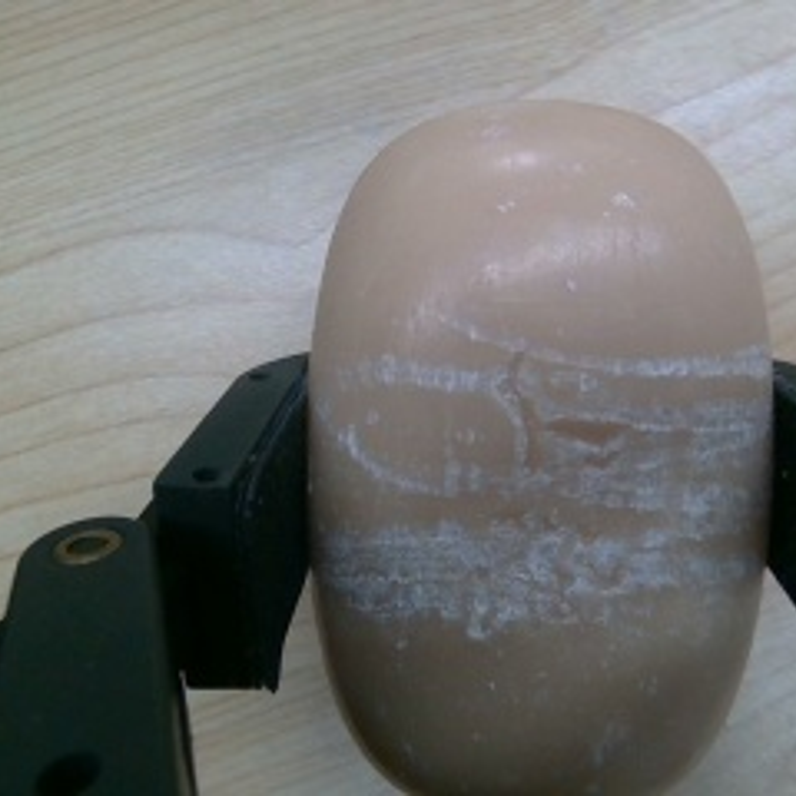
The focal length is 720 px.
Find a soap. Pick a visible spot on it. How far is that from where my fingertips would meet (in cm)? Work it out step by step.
Where the fingertips would meet: at (523, 439), depth ≈ 11.2 cm
Soap: at (538, 412), depth ≈ 7.5 cm
Ahead = object depth − fingertip depth = 7.5 − 11.2 = -3.7 cm
Right of the fingertips ≈ -0.2 cm
Down from the fingertips ≈ -0.5 cm
Total distance = √(ahead² + right² + down²) = √((-3.7)² + (-0.2)² + (-0.5)²) = 3.7 cm
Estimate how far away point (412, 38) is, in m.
0.12
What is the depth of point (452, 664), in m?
0.08
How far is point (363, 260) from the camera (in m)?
0.08
